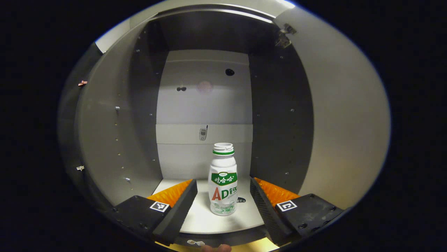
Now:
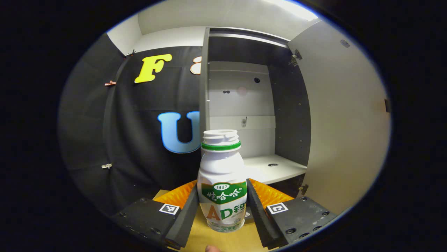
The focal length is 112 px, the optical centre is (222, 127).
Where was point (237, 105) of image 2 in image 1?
[197, 109]
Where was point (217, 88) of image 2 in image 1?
[170, 83]
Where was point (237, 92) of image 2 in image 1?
[198, 90]
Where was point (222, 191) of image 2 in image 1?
moved
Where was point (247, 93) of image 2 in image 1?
[212, 91]
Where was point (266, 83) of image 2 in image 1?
[243, 77]
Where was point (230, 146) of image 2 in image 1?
moved
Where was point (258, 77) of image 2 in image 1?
[233, 68]
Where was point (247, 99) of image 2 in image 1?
[212, 99]
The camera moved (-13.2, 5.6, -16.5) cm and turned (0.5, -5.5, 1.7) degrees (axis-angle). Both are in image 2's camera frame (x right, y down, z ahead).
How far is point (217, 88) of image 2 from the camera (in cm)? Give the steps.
In image 1: (170, 83)
Lens distortion: too large to triangulate
Depth by eye ≈ 52.5 cm
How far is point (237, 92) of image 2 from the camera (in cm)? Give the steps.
In image 1: (198, 90)
Lens distortion: too large to triangulate
Depth by eye ≈ 53.6 cm
